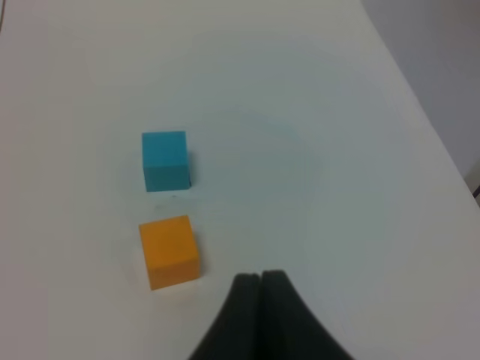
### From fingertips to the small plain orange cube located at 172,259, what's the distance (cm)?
23.9 cm

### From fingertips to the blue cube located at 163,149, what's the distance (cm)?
31.4 cm

